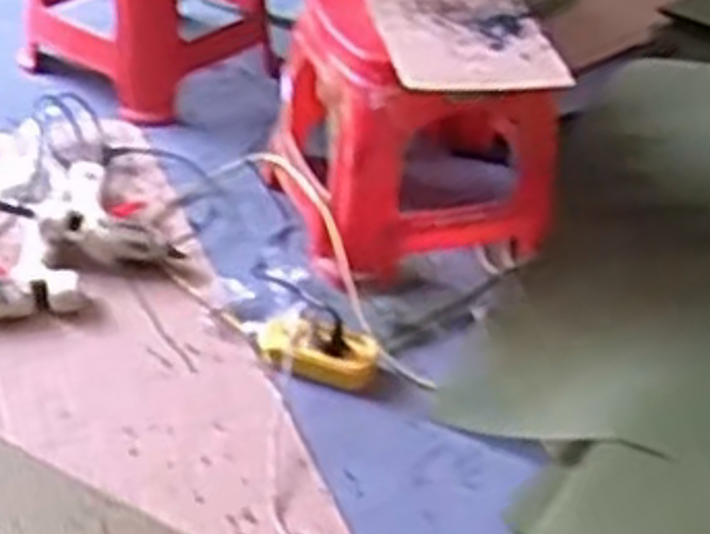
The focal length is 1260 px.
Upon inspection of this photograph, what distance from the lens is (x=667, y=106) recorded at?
5.014 ft

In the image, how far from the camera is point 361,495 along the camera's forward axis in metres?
1.224

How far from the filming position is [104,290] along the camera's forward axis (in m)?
1.428

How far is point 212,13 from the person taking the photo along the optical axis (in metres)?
1.879

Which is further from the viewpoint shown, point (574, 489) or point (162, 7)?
point (162, 7)

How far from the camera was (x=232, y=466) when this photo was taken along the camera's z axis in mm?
1228

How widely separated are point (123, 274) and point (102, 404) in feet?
0.636

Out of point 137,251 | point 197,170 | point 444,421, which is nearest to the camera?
point 444,421

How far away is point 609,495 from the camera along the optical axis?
46.90 inches

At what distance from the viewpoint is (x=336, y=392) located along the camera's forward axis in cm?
131.8

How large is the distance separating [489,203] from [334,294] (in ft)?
0.774

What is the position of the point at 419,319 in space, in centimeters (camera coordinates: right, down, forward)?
(7.1, 5.8, 139.2)

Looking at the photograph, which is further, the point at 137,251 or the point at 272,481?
the point at 137,251

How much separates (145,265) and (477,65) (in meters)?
0.444

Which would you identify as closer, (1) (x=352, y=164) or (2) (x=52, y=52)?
(1) (x=352, y=164)

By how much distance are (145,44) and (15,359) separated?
527 millimetres

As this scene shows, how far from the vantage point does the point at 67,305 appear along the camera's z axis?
1405 mm

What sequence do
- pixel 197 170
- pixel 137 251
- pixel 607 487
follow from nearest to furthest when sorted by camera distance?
pixel 607 487 < pixel 137 251 < pixel 197 170

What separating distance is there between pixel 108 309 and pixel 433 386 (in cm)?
37.4

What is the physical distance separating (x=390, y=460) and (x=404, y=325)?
7.49 inches

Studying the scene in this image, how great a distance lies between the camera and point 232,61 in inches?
73.33

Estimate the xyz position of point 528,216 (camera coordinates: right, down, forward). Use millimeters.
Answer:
(207, -60, 1502)

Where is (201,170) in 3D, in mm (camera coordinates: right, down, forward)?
(-203, -128, 1671)
